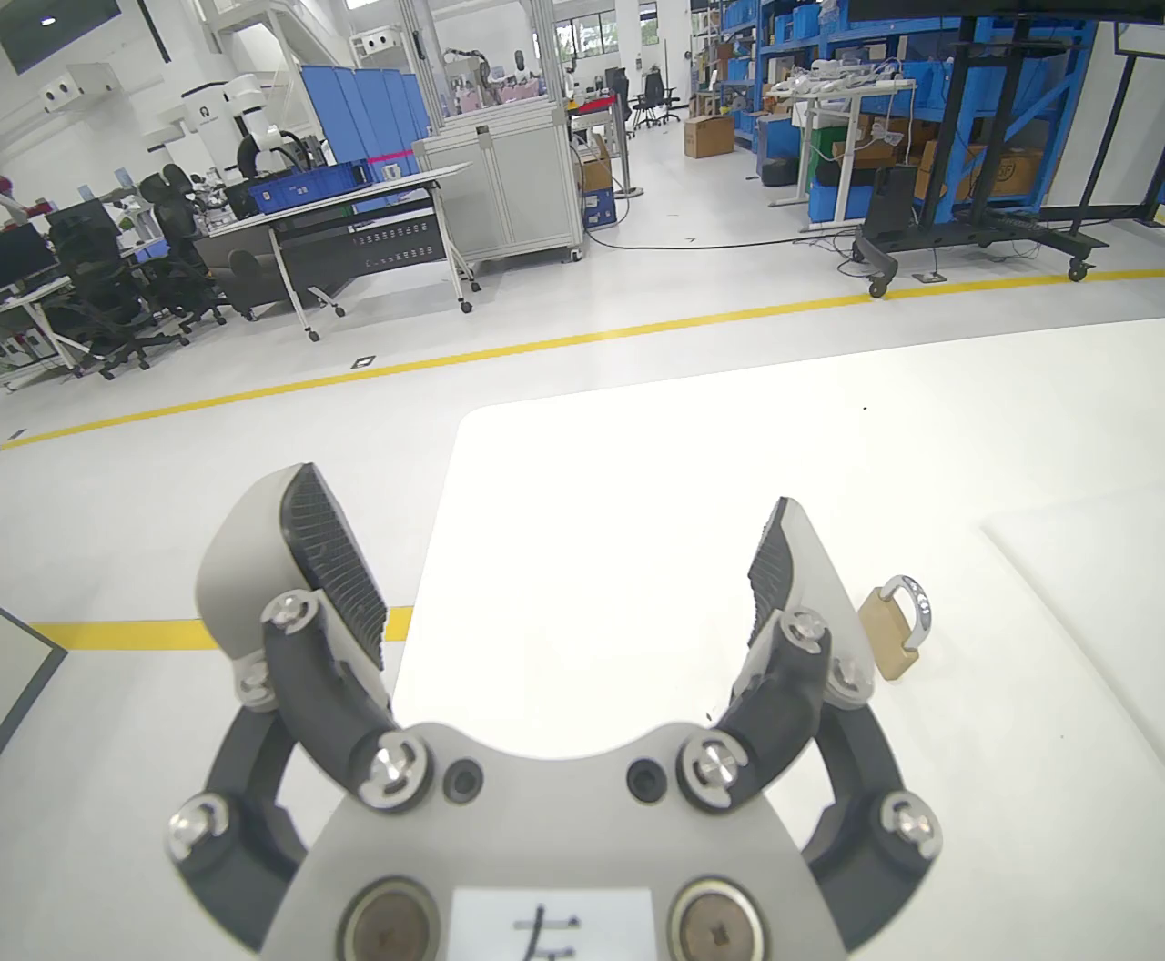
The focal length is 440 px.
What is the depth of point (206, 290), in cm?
344.4
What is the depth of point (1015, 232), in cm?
183.1
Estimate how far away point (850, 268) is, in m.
2.173
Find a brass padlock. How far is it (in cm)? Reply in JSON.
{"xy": [896, 642], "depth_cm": 24.3}
